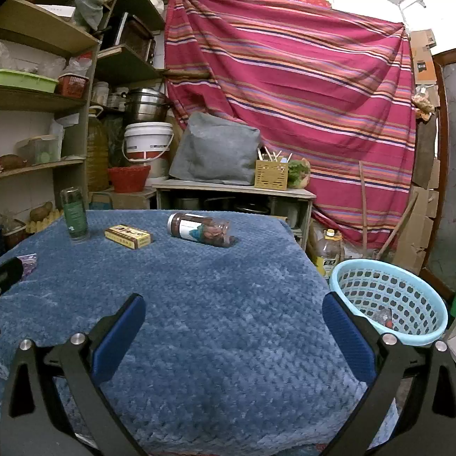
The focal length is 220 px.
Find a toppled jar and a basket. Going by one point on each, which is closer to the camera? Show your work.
Toppled jar: at (197, 228), depth ≈ 44.9 cm
Basket: at (271, 174), depth ≈ 96.3 cm
Depths: 44.9 < 96.3
Closer: toppled jar
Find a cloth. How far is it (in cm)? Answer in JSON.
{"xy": [322, 79], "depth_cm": 103.4}
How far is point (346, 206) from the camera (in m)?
1.36
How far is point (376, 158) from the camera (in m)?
1.25
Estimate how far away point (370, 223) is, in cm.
136.2
